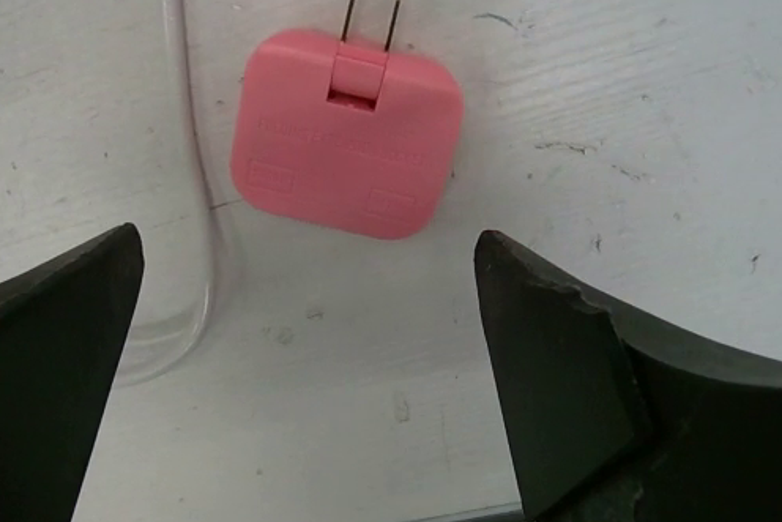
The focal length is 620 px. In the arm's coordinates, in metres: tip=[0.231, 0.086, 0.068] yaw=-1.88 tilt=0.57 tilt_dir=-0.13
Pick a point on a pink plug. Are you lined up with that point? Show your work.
Pink plug: at (347, 134)
Spot straight below the gripper: (328, 186)
Gap right in the picture ≈ 0.006 m
Gap up in the picture ≈ 0.017 m
Picture right, in the arm's axes = (cos(yaw), sin(yaw)) = (cos(-1.88), sin(-1.88)) = (-0.304, -0.953)
Picture up, in the arm's axes = (-sin(yaw), cos(yaw)) = (0.953, -0.304)
Move = gap right × picture right + gap up × picture up = 0.006 × (-0.304, -0.953) + 0.017 × (0.953, -0.304) = (0.014, -0.011) m
Target = tip + move = (0.231, 0.086) + (0.014, -0.011) = (0.245, 0.075) m
Length of the move = √(0.014² + (-0.011)²) = 0.018 m
Lined up (within 0.02 m)? 0.018 < 0.02, so yes
